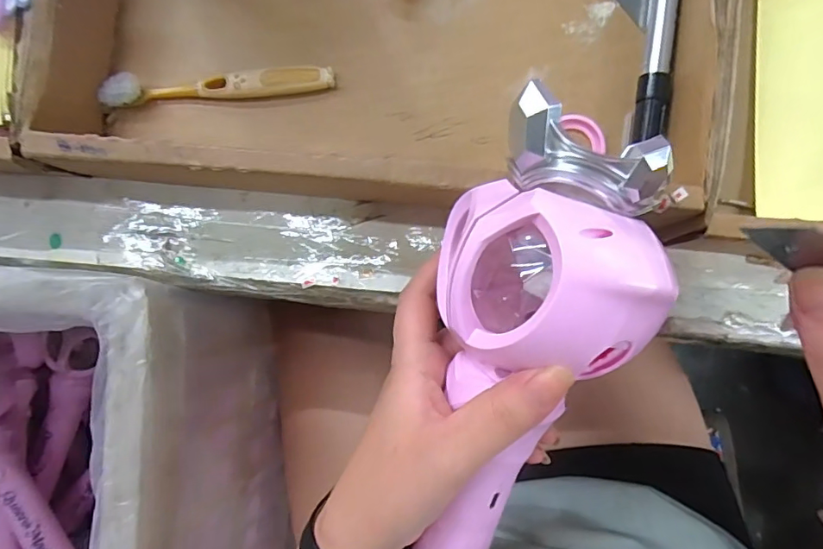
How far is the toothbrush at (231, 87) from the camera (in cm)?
29.8
